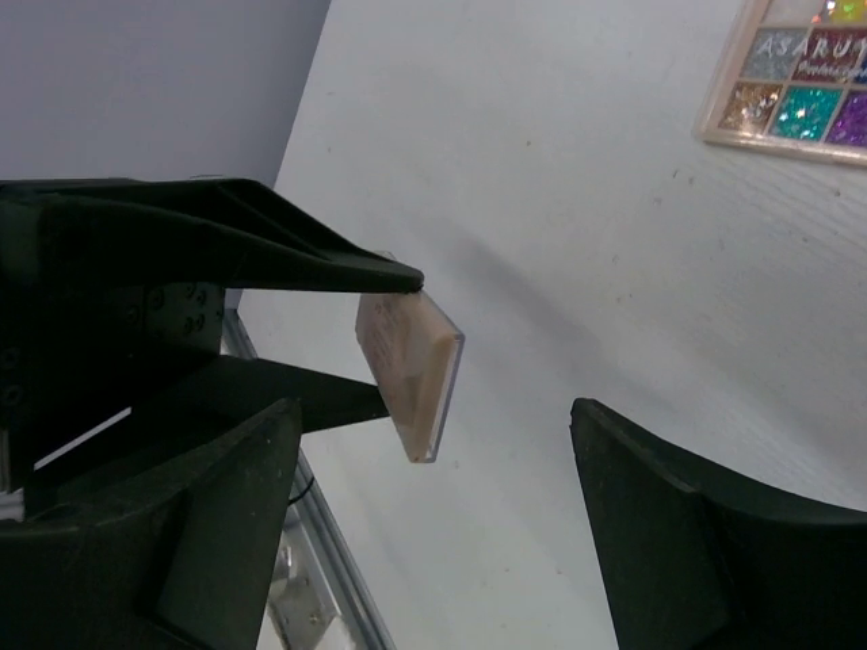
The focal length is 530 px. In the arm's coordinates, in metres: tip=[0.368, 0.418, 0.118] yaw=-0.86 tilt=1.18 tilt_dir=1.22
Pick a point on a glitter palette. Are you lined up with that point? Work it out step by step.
Glitter palette: pixel (790, 84)
Spot straight below the gripper: (651, 399)
Error right in the image: about 0.062 m
Error up in the image: about 0.114 m
Image right, in the arm's axes = (cos(yaw), sin(yaw)) = (cos(-0.86), sin(-0.86)) = (0.652, -0.758)
Image up, in the arm's axes = (-sin(yaw), cos(yaw)) = (0.758, 0.652)
Move = error right * image right + error up * image up = 0.062 * (0.652, -0.758) + 0.114 * (0.758, 0.652) = (0.127, 0.027) m
Target = tip + move = (0.368, 0.418) + (0.127, 0.027) = (0.495, 0.445) m
Length of the move = sqrt(0.127^2 + 0.027^2) = 0.130 m
Lined up (within 0.02 m)? 0.130 >= 0.02, so no
